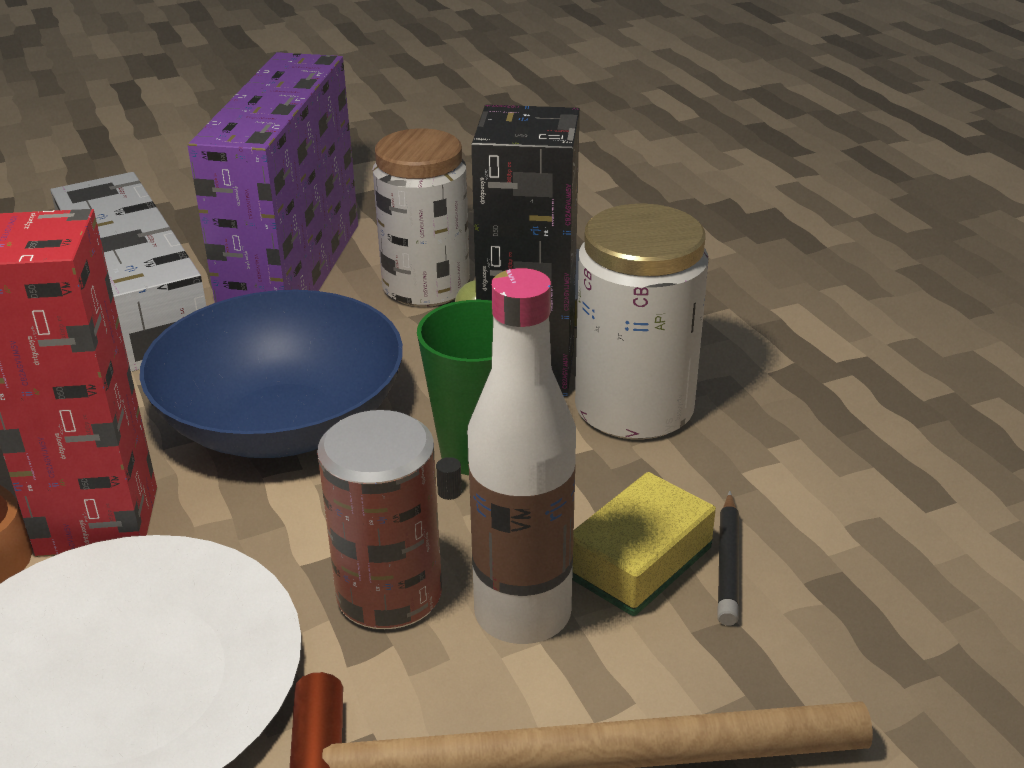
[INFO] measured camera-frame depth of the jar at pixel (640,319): 82.1 centimeters.
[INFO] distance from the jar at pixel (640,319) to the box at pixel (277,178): 31.5 centimeters.
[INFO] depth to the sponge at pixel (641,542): 74.3 centimeters.
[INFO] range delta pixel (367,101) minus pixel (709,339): 43.1 centimeters.
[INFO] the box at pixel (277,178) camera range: 93.9 centimeters.
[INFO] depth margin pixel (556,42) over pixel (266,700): 92.0 centimeters.
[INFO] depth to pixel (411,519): 68.8 centimeters.
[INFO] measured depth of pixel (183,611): 74.3 centimeters.
